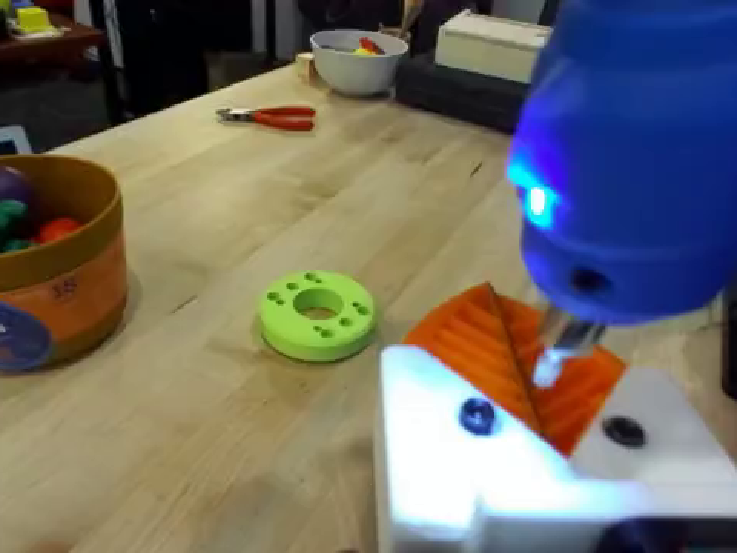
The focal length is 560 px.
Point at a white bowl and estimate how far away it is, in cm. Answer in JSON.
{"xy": [356, 76], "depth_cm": 82.8}
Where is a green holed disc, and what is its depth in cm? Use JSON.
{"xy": [317, 304], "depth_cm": 44.0}
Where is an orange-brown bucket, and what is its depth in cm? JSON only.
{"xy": [23, 306], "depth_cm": 33.5}
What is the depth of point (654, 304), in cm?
9.1
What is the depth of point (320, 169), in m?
0.656
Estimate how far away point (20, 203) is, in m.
0.358
